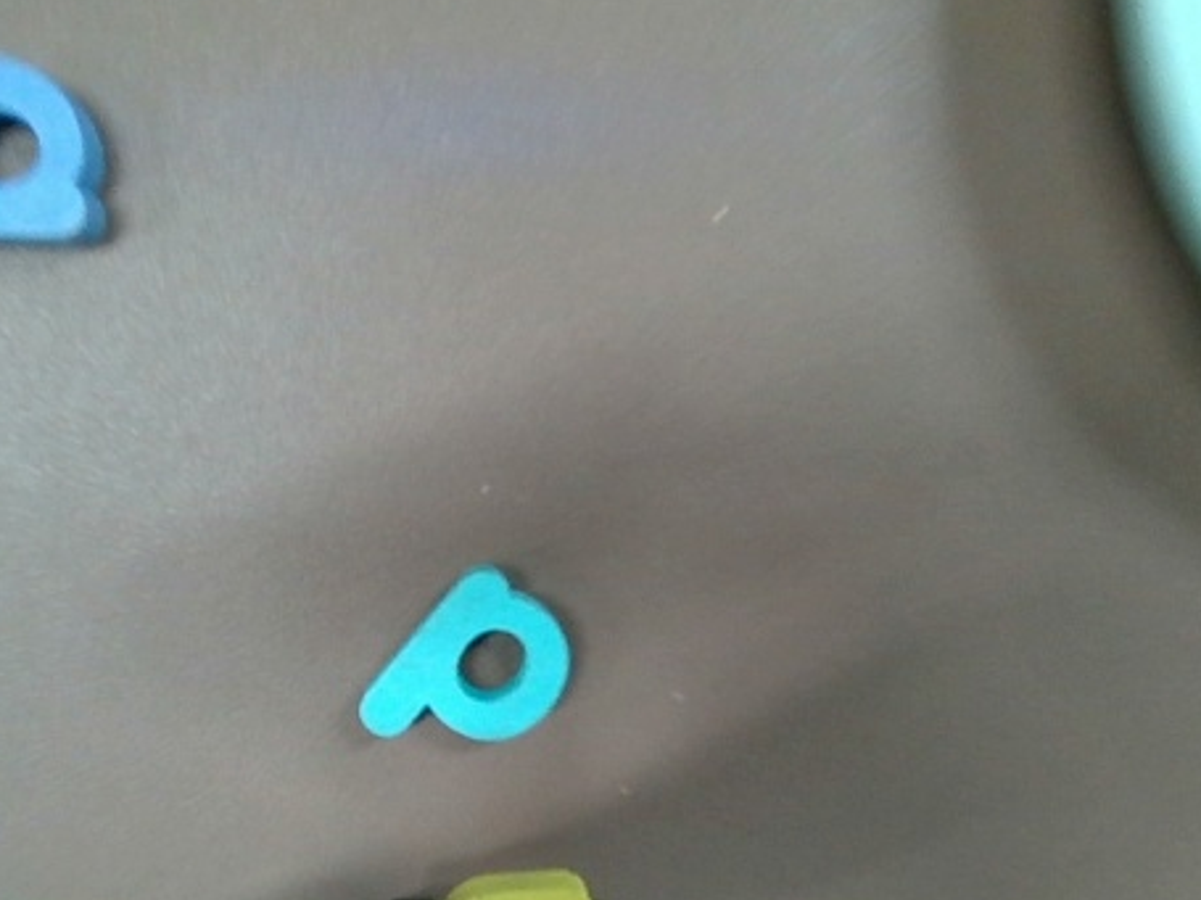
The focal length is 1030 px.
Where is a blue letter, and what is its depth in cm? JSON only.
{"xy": [423, 682], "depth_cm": 16.1}
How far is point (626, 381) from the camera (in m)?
0.167
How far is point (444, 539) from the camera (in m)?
0.167
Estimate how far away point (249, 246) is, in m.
0.156
